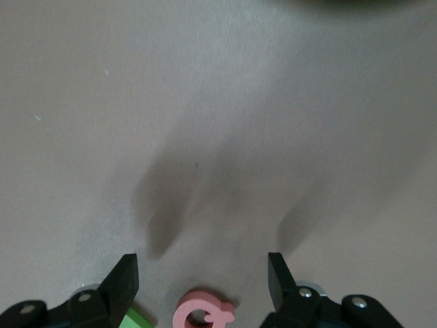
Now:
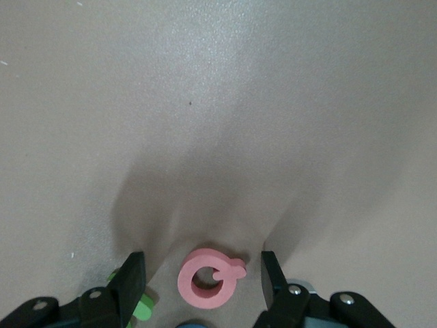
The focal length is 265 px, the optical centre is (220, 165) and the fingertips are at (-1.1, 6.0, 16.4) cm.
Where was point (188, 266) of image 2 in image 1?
[183, 307]
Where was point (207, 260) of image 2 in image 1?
[200, 303]
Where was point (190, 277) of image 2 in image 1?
[184, 317]
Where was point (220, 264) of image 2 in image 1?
[212, 308]
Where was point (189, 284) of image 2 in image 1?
[183, 323]
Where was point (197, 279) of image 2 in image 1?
[191, 317]
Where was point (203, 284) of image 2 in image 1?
[195, 322]
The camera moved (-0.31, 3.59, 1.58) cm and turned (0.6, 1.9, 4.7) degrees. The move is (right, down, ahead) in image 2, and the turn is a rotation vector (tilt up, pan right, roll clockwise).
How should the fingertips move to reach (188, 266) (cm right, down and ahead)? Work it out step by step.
In image 1: (183, 307)
Lens distortion: small
Without the rotation = (183, 307) rotated by (-0.6, -1.9, -4.7) degrees = (186, 314)
Parallax in y = 314 − 266 = 48 px
Pixels from centre = 314 − 165 = 149 px
Depth = (focal length × move down − pixels from centre × move ahead) / parallax = (265 × 3.59 − 149 × 1.58) / 48 = (951.35 − 235.42) / 48 = 715.93 / 48 = 14.9 cm
Right of the camera = (x − centre x) × depth / focal length = (188 − 220) × 14.9 / 265 = -1.8 cm
Down from the camera = (y − centre y) × depth / focal length = (266 − 165) × 14.9 / 265 = 5.7 cm
From the fingertips = (right, down, depth) − fingertips = (-1.8, 5.7, 14.9) − (-1.1, 6.0, 16.4) = (-0.7, -0.3, -1.5) cm
Would closing now pinch that exact spot? yes
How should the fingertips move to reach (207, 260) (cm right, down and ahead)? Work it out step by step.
In image 1: (200, 303)
Lens distortion: small
Without the rotation = (200, 303) rotated by (-0.6, -1.9, -4.7) degrees = (203, 308)
Parallax in y = 308 − 260 = 48 px
Pixels from centre = 308 − 165 = 143 px
Depth = (focal length × move down − pixels from centre × move ahead) / parallax = (265 × 3.59 − 143 × 1.58) / 48 = (951.35 − 225.94) / 48 = 725.41 / 48 = 15.1 cm
Right of the camera = (x − centre x) × depth / focal length = (207 − 220) × 15.1 / 265 = -0.7 cm
Down from the camera = (y − centre y) × depth / focal length = (260 − 165) × 15.1 / 265 = 5.4 cm
From the fingertips = (right, down, depth) − fingertips = (-0.7, 5.4, 15.1) − (-1.1, 6.0, 16.4) = (0.4, -0.6, -1.3) cm
Would closing now pinch that exact spot? yes
